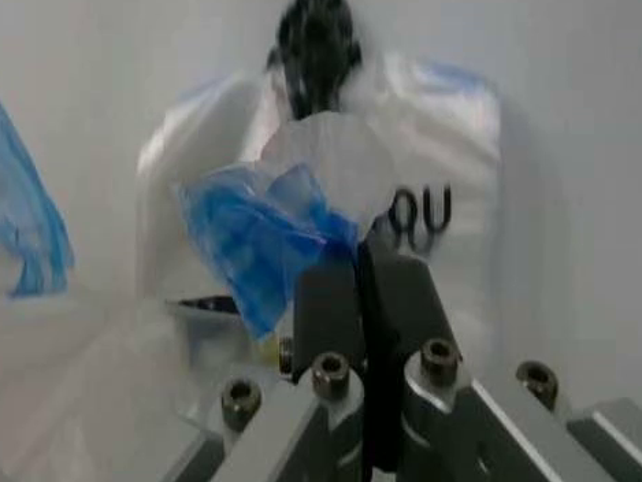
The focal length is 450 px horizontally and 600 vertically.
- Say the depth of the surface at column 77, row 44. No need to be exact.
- About 22 inches.
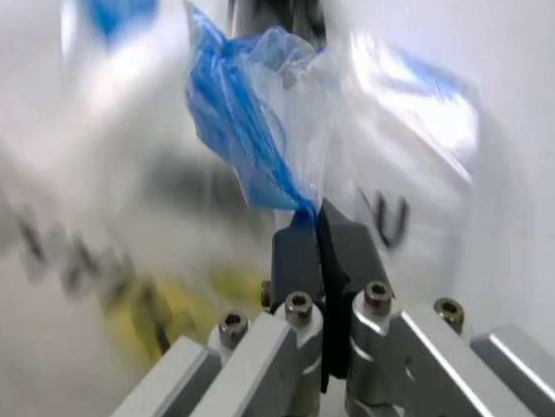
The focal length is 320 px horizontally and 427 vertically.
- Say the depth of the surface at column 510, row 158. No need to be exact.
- About 9 inches.
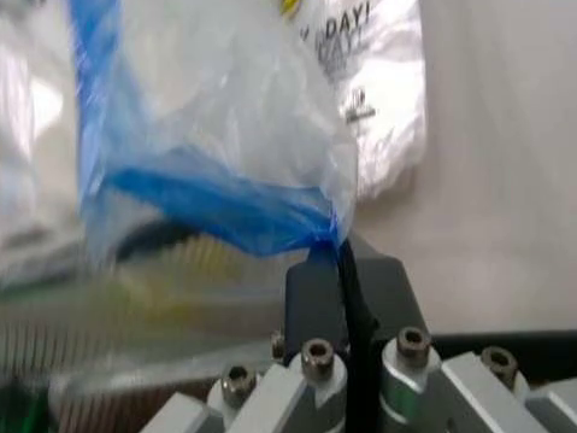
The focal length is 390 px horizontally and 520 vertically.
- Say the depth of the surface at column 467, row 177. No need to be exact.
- About 17 inches.
